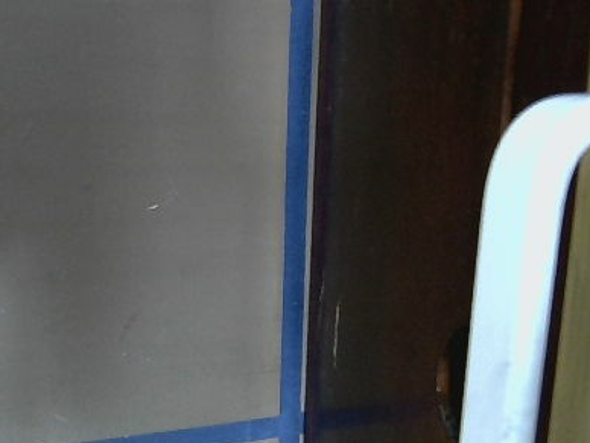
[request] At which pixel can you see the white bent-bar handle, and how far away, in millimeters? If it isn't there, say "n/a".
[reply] (508, 337), 132 millimetres
